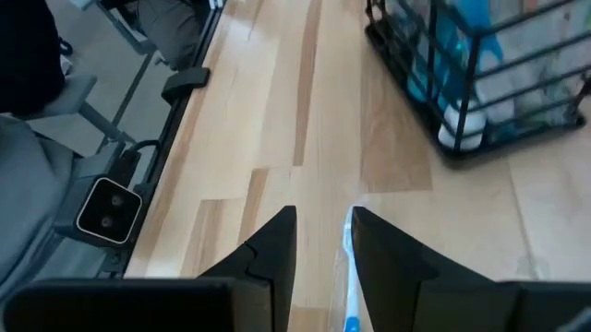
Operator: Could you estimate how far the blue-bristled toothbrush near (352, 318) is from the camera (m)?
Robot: About 0.165 meters.
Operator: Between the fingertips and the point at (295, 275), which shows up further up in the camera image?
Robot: The fingertips.
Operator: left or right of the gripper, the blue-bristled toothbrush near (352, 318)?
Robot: Right.
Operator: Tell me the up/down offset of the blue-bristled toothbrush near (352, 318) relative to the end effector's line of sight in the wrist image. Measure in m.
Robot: Down: 0.081 meters.
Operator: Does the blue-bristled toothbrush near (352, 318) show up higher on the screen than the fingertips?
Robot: No.
